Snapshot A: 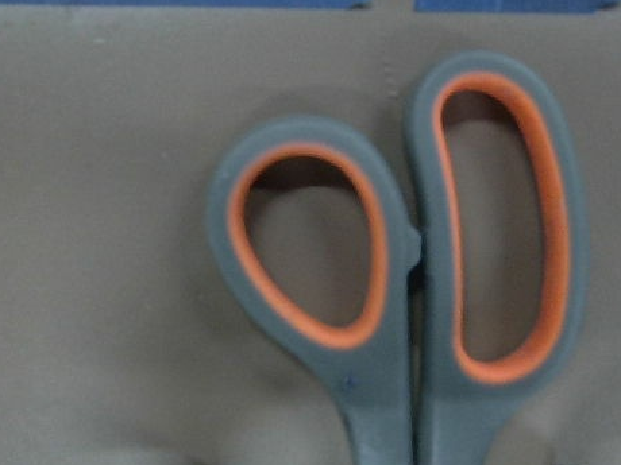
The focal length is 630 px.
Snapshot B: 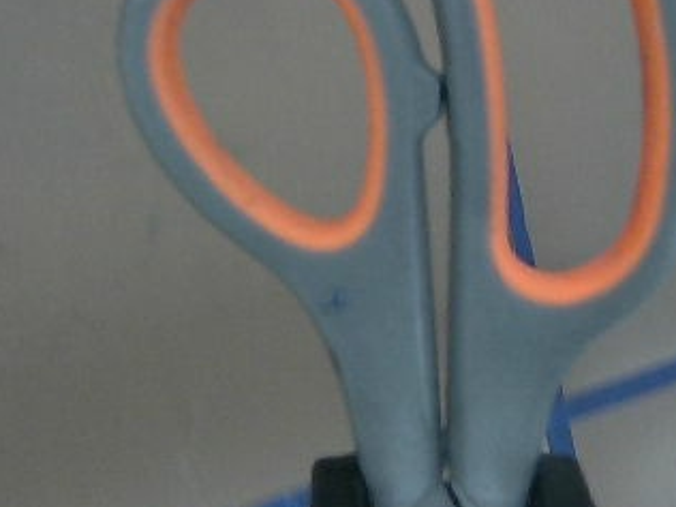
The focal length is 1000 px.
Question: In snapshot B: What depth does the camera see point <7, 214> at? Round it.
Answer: 13 in

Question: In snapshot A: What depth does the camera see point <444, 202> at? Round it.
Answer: 5 in

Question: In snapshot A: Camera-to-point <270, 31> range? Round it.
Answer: 5 in

